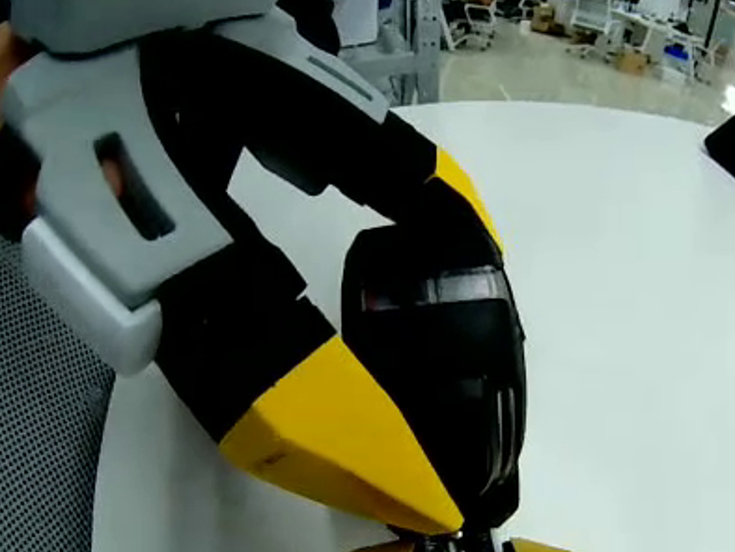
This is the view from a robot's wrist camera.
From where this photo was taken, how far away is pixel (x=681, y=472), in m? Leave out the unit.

0.113

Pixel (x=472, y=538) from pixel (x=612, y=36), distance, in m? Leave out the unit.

4.348

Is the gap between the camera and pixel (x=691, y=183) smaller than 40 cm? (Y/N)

Y

